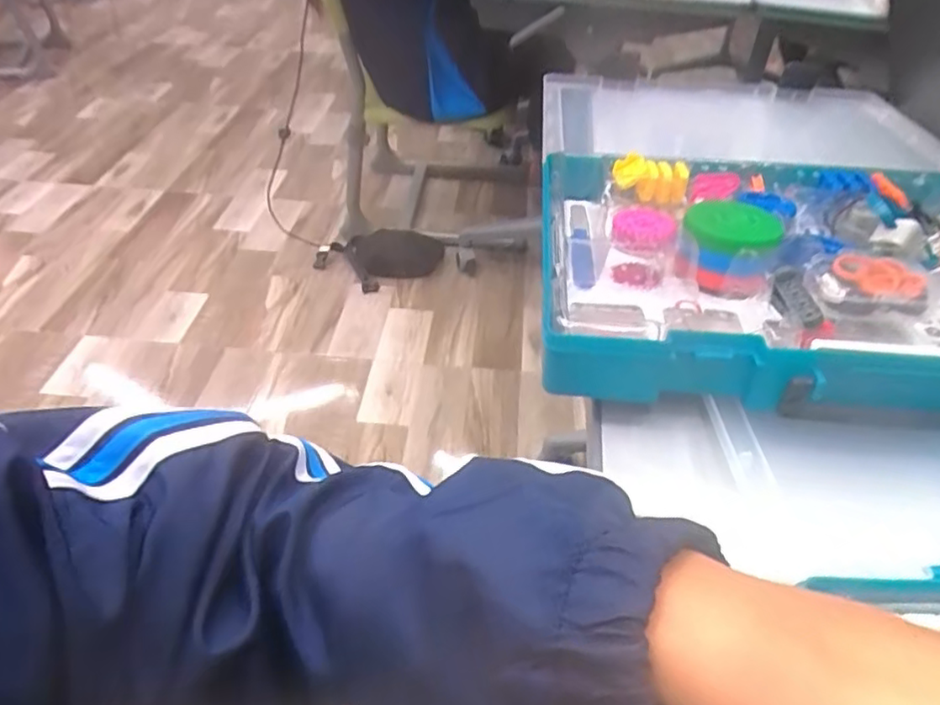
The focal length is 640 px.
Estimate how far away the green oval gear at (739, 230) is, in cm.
42.0
